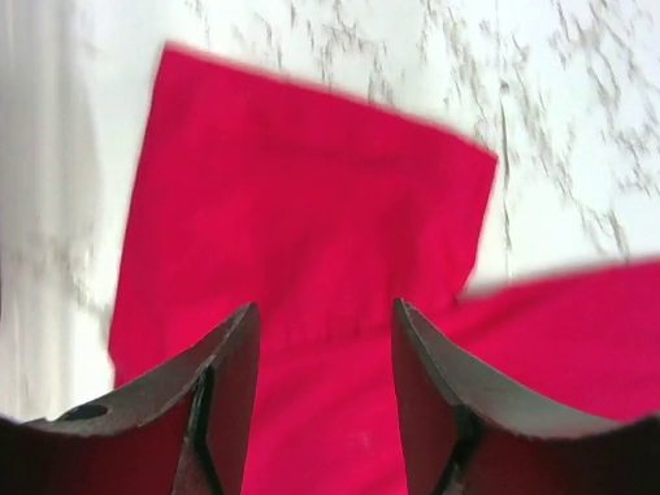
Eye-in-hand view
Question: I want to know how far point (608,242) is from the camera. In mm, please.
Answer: 325 millimetres.

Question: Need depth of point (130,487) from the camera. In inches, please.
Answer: 2.1 inches.

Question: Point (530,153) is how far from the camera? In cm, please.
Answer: 30.6 centimetres.

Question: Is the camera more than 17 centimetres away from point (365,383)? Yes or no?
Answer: Yes.

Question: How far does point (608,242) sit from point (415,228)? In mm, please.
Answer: 135 millimetres.

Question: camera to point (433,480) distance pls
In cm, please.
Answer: 9.1 centimetres.

